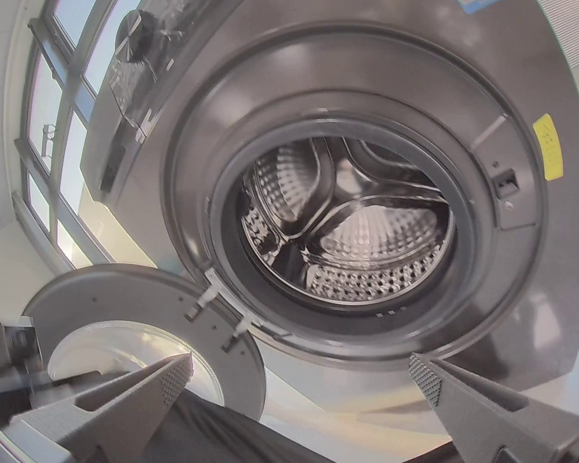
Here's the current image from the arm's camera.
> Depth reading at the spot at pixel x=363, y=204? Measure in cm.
Approx. 51.3 centimeters
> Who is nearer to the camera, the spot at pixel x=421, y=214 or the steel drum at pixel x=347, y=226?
The spot at pixel x=421, y=214
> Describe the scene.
A grey front-loading washing machine stands with its round door swung open to the left, showing a shiny perforated metal drum that looks empty. Two grey gripper fingers with textured tips reach in from the bottom corners. A window with a dark frame is at the upper left, and a yellow sticker is on the right side of the machine.
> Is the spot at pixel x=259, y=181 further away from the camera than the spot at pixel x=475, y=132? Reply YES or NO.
YES
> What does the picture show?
A gripper's two fingers in front of an open front-loading washing machine with a metal drum.
